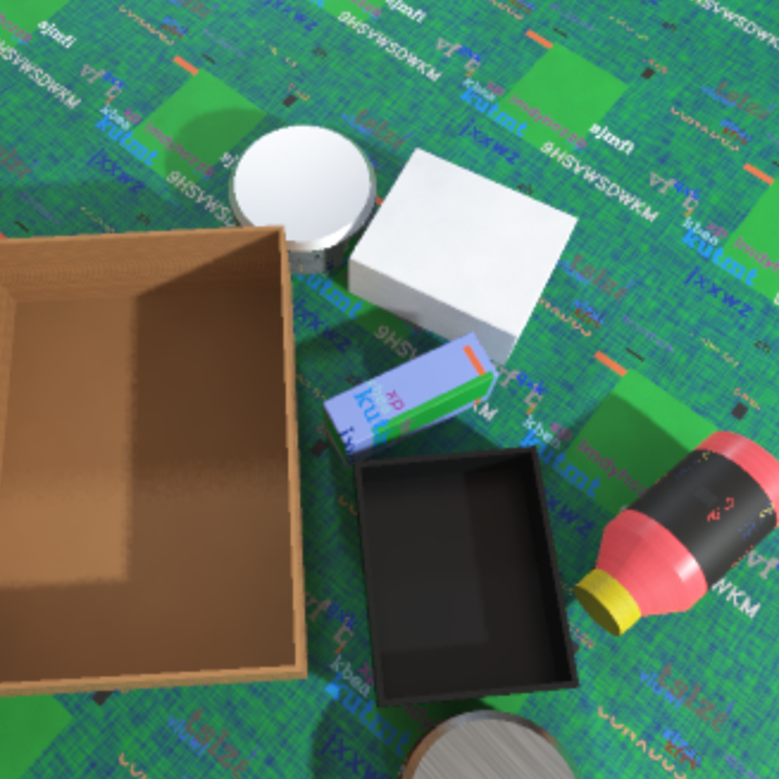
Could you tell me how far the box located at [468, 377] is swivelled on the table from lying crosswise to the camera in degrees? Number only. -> 28
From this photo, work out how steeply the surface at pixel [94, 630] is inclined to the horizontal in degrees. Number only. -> 0
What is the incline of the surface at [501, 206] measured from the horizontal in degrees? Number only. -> 0
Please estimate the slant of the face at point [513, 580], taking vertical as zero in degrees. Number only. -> 90
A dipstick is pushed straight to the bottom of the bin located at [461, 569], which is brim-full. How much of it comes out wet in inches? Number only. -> 1
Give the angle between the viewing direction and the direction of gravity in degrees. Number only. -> 21
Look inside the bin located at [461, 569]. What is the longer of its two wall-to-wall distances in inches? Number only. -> 4
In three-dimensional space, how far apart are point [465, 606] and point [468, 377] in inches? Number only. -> 5
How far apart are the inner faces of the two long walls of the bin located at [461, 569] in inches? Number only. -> 3
